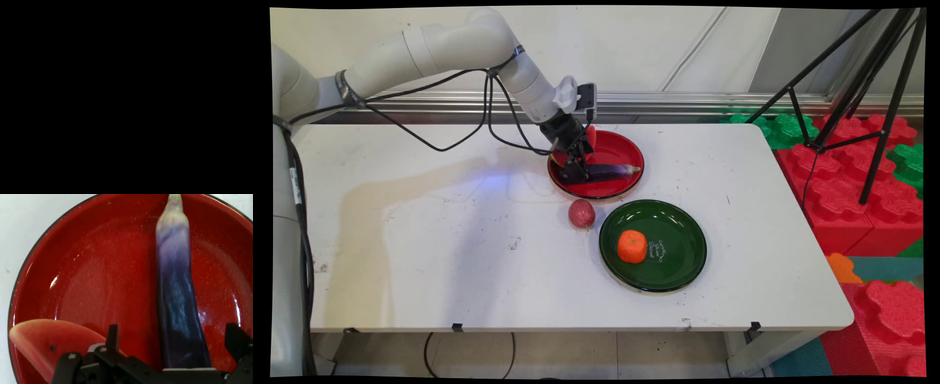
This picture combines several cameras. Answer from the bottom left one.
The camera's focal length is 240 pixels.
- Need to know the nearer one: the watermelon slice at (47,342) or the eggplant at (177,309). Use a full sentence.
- In the comparison between the watermelon slice at (47,342) and the eggplant at (177,309), the closer to the camera is the watermelon slice.
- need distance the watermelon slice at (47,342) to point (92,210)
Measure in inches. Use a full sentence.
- A straight line from the watermelon slice at (47,342) to point (92,210) would be 5.2 in long.
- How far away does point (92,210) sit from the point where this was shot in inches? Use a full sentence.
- Seen from the camera, point (92,210) lies at a depth of 9.2 in.
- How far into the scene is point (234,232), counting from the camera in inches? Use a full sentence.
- Point (234,232) sits 8.3 in from the camera.
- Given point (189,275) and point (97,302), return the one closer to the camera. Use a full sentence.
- Between point (97,302) and point (189,275), the nearer to the camera turns out to be point (189,275).
